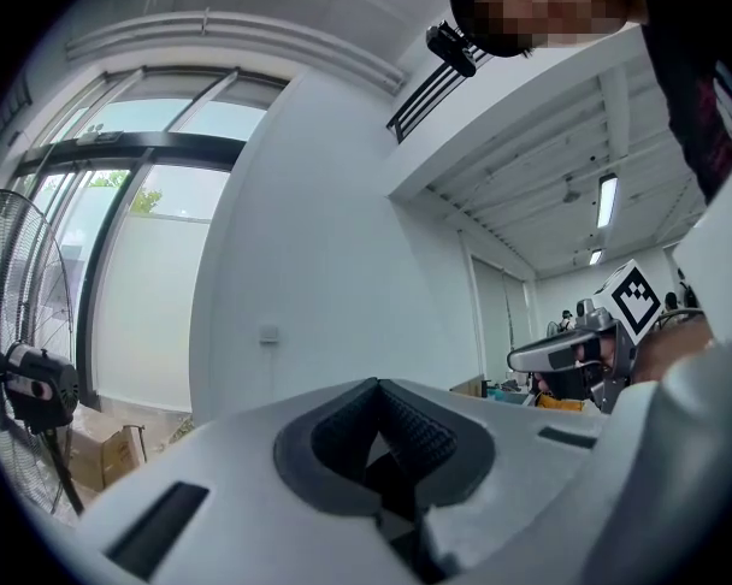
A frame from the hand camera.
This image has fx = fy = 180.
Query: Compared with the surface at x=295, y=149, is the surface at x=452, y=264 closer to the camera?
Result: no
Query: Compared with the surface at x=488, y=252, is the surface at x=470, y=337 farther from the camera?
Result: no
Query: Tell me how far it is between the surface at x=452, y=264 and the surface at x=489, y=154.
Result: About 1.10 meters.
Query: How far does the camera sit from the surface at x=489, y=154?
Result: Somewhere near 1.15 meters.
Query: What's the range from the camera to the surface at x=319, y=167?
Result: 1.14 meters from the camera.
